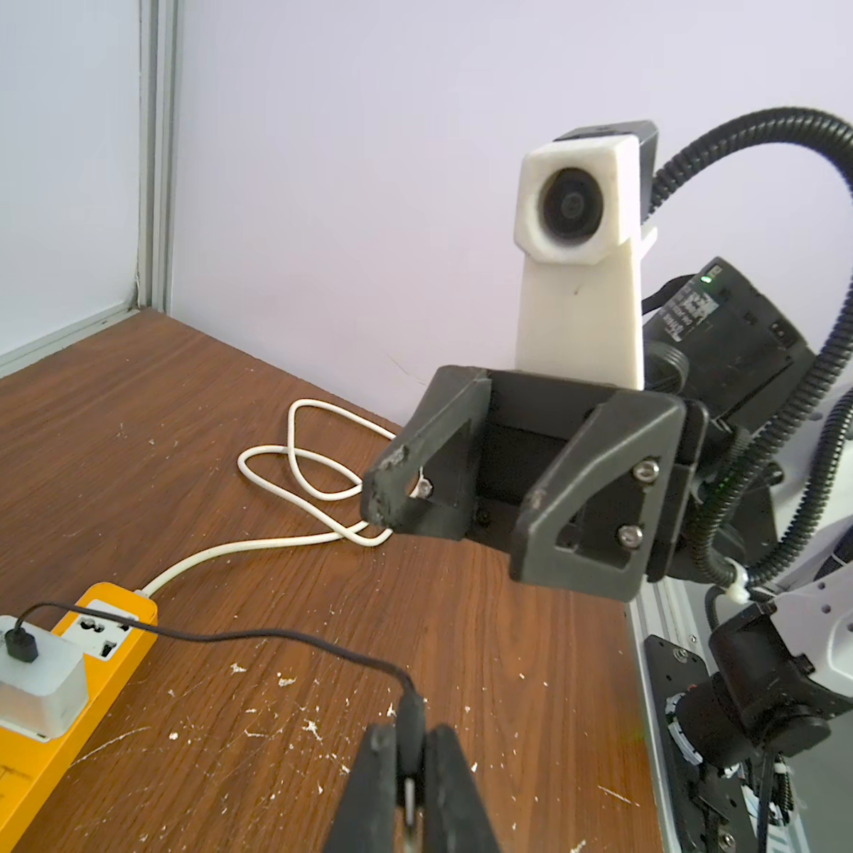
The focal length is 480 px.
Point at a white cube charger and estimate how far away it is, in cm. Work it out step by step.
Pixel: (35, 694)
Opposite edges: (3, 721), (45, 629)
Size in pixels = √((45 − 3)² + (721 − 629)²) = 101 px
Real size ≈ 5.3 cm
Depth = focal length × real size / size in pixels = 480 × 5.3 / 101 = 25.2 cm
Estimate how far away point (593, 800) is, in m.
0.380
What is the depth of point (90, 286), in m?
0.573
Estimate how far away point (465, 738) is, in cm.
37.9
